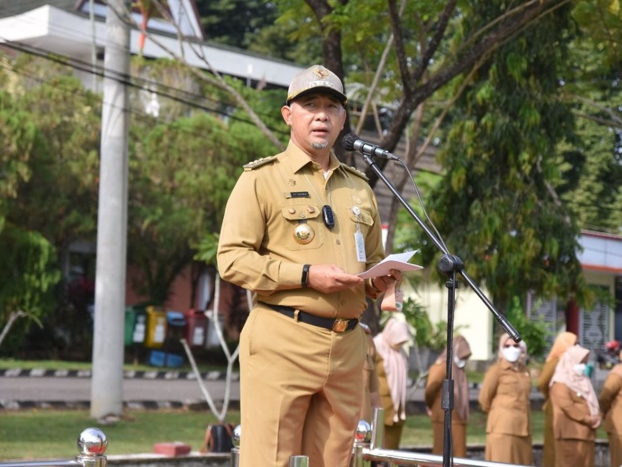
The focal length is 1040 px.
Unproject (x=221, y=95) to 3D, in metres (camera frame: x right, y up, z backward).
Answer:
(-2.08, 3.18, -24.07)

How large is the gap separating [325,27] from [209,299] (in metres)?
18.8

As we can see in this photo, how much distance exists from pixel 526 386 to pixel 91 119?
13738 mm

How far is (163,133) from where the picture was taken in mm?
22333

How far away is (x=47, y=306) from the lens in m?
21.6

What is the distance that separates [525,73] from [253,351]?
11252 mm

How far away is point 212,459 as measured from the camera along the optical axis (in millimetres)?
9739

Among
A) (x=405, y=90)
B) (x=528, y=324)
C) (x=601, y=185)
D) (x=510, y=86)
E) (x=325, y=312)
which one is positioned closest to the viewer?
(x=325, y=312)

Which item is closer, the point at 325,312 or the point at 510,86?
the point at 325,312

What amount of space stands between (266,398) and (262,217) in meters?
0.68

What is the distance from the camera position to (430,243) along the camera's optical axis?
48.5ft

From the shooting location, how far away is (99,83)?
25.6 m

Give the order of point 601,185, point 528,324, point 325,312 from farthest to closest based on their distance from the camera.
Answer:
point 601,185
point 528,324
point 325,312

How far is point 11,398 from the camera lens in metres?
15.7

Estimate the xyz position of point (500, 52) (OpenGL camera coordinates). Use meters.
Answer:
(2.62, 2.50, -14.34)

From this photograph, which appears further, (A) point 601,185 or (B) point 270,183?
(A) point 601,185

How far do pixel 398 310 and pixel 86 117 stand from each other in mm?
18621

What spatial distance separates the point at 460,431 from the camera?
11.4m

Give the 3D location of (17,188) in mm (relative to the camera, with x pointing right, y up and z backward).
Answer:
(-5901, 908, -20886)

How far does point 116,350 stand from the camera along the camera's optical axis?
13570mm

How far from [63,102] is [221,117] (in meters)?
4.33

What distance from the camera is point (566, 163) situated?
3024 cm

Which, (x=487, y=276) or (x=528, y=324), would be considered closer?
(x=487, y=276)
